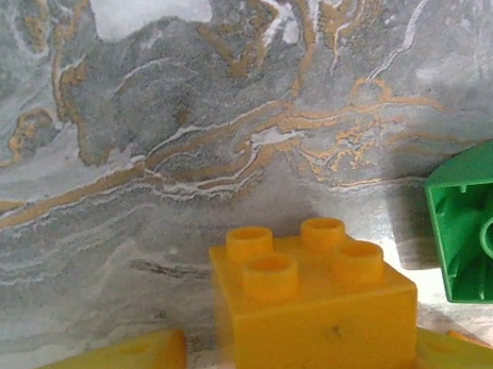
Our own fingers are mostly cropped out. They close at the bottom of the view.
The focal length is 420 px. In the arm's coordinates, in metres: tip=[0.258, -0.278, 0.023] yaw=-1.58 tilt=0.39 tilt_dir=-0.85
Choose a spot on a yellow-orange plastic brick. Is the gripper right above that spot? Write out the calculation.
Yellow-orange plastic brick: pixel (310, 311)
Spot straight below the gripper: (284, 351)
Offset right in the image: about -0.002 m
Offset up in the image: about 0.021 m
Image right, in the arm's axes = (cos(yaw), sin(yaw)) = (cos(-1.58), sin(-1.58)) = (-0.009, -1.000)
Image up, in the arm's axes = (-sin(yaw), cos(yaw)) = (1.000, -0.009)
Move = offset right * image right + offset up * image up = -0.002 * (-0.009, -1.000) + 0.021 * (1.000, -0.009) = (0.021, 0.002) m
Goal = tip + move = (0.258, -0.278) + (0.021, 0.002) = (0.279, -0.276) m
Distance to move = sqrt(0.021^2 + 0.002^2) = 0.021 m
Lined up (within 0.02 m)? 0.021 >= 0.02, so no
